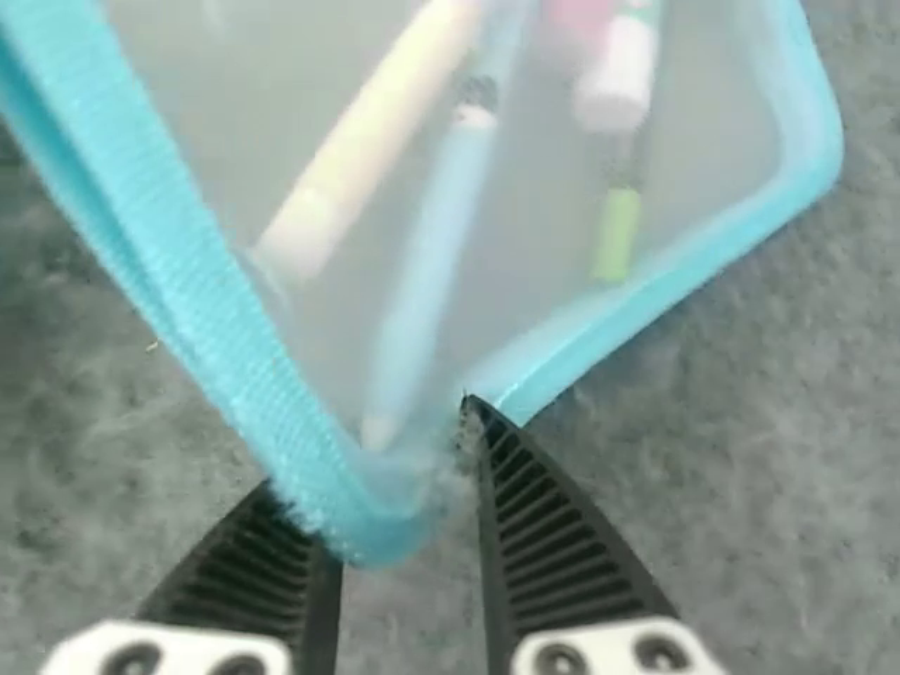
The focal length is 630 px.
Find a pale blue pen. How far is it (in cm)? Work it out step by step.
Pixel: (447, 210)
Edge pixels: (418, 213), (470, 229)
Apparent size = √((470 - 418)² + (229 - 213)²) = 54 px
True size ≈ 1.4 cm
Distance from the camera = focal length · true size / apparent size = 630 · 1.4 / 54 = 16.3 cm
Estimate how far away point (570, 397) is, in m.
0.185
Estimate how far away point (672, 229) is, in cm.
17.7
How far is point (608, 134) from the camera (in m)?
0.175
